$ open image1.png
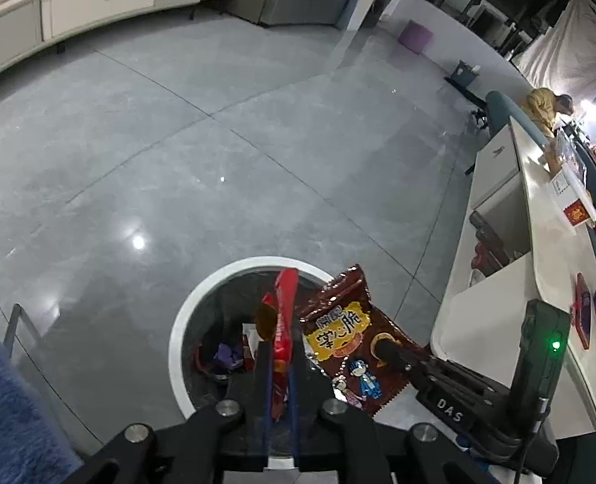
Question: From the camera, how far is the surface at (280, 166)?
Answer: 84.7 cm.

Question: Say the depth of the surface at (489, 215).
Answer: 81.8 cm.

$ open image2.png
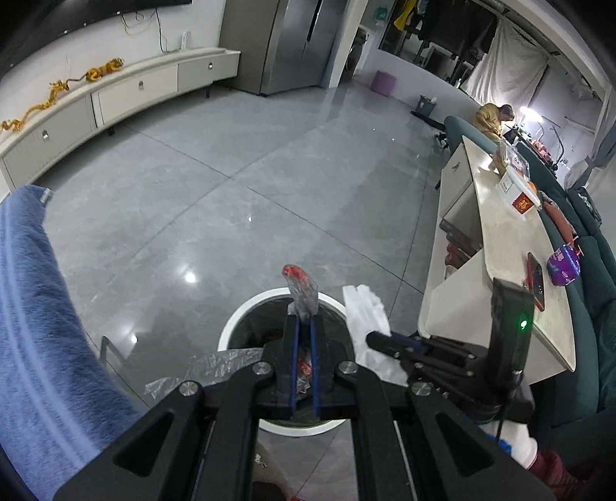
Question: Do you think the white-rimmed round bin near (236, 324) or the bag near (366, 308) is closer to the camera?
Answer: The bag.

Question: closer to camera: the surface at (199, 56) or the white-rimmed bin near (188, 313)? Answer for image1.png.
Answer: The white-rimmed bin near (188, 313).

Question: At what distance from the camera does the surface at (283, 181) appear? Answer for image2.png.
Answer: 98.7 cm.

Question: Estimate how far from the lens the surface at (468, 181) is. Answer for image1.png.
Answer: 134.3 cm.

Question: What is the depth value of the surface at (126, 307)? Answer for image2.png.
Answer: 53.7 cm.

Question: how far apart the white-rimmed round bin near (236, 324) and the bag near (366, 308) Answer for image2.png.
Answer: 21.6 cm.

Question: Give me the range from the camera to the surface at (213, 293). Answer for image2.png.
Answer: 64.2 cm.

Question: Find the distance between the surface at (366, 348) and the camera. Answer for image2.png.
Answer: 21.6 cm.

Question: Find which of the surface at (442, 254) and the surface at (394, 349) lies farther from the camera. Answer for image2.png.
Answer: The surface at (442, 254).

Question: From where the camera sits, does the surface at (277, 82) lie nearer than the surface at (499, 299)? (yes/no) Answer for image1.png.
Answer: No.

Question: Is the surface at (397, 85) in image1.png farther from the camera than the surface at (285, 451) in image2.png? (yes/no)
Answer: Yes.

